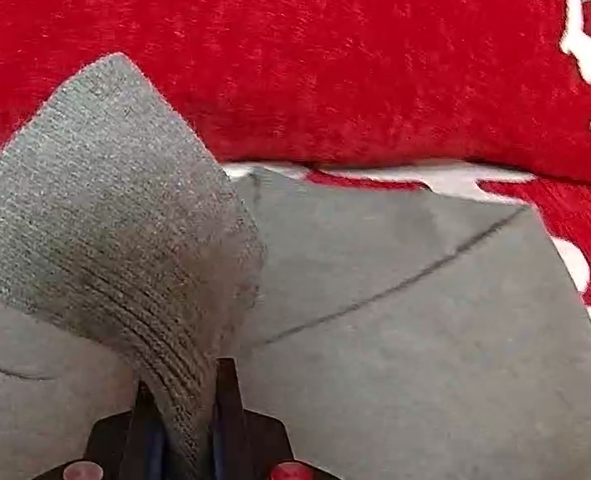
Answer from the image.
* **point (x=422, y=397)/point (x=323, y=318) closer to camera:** point (x=422, y=397)
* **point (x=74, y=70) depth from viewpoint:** 25 centimeters
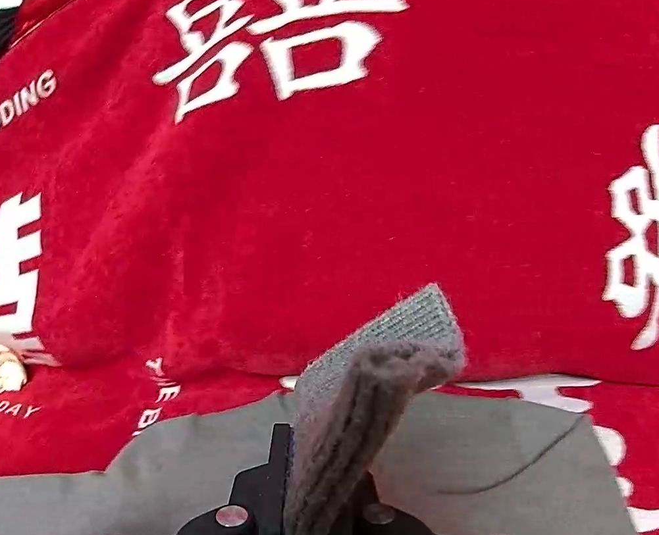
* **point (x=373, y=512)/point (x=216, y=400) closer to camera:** point (x=373, y=512)
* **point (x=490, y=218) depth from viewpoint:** 32 centimeters
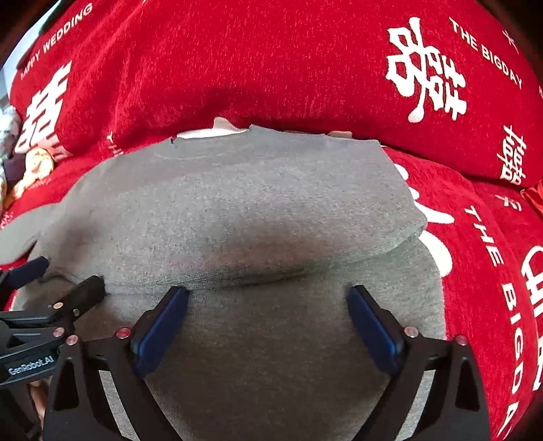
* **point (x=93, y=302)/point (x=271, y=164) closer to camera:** point (x=93, y=302)
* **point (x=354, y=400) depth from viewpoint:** 7 centimeters
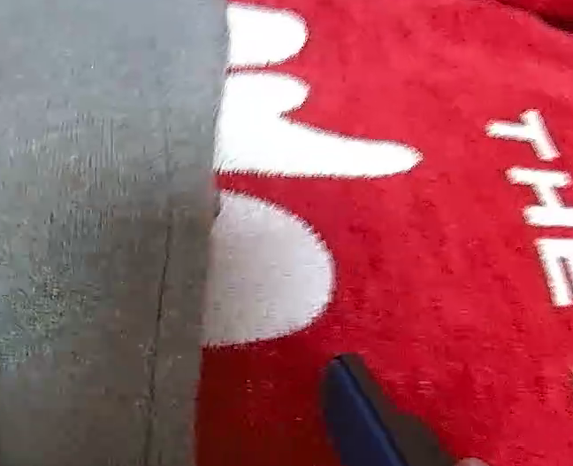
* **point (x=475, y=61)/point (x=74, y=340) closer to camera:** point (x=74, y=340)
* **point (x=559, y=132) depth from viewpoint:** 24 centimeters
